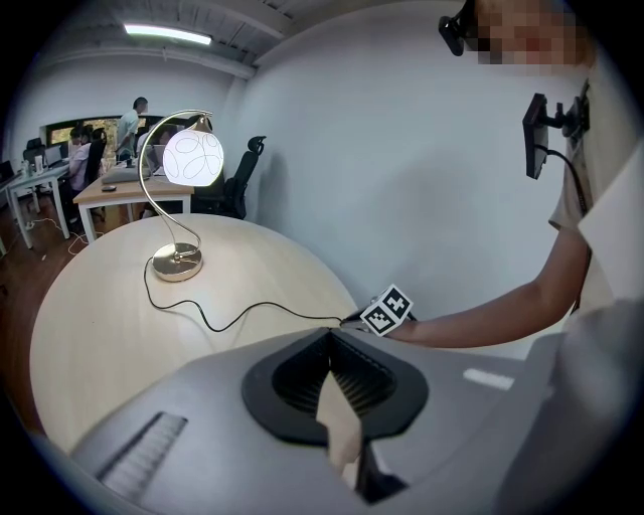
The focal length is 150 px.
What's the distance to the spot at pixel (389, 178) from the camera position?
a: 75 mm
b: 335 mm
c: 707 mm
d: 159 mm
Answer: c
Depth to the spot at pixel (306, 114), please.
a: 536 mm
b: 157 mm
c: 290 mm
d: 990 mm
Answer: d
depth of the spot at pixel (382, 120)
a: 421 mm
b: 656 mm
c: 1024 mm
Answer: b
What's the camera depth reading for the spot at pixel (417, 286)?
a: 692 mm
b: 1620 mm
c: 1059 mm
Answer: a
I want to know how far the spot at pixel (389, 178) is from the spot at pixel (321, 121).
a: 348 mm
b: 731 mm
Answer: b
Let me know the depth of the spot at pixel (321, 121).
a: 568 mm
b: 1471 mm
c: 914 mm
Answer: c
